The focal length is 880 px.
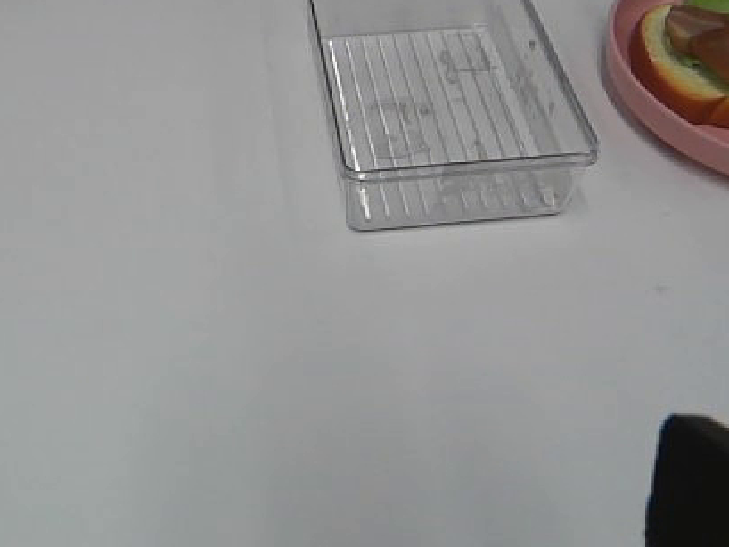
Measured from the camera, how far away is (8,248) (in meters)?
0.46

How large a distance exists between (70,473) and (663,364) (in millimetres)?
280

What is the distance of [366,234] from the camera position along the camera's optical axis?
1.568 feet

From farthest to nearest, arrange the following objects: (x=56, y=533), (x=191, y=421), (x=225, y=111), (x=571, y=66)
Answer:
(x=571, y=66) → (x=225, y=111) → (x=191, y=421) → (x=56, y=533)

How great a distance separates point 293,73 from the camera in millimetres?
560

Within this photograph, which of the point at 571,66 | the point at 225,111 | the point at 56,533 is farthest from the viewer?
the point at 571,66

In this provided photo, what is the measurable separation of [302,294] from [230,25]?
0.23m

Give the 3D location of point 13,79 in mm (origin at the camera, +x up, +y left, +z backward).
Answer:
(123, 222, -541)

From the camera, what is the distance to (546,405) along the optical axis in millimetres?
418

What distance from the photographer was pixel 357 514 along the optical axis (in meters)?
0.38

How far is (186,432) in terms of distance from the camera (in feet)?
1.30

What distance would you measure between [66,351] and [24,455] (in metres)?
0.06

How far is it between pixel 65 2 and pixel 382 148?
0.26m

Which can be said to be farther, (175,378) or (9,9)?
(9,9)

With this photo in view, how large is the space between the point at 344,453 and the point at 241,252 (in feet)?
0.42

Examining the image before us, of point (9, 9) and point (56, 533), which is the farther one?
point (9, 9)

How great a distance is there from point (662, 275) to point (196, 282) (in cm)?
24.2

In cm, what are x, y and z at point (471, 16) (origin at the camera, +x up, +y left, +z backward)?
(17.3, -7.2, -59.7)

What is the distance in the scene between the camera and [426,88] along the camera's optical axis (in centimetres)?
55.8

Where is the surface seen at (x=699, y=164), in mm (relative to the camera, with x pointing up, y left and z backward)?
(63, -193, -526)

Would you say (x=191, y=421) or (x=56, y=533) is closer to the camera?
(x=56, y=533)

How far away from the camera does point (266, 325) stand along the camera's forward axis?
0.44 metres

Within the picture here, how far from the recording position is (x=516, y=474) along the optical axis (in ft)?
1.29
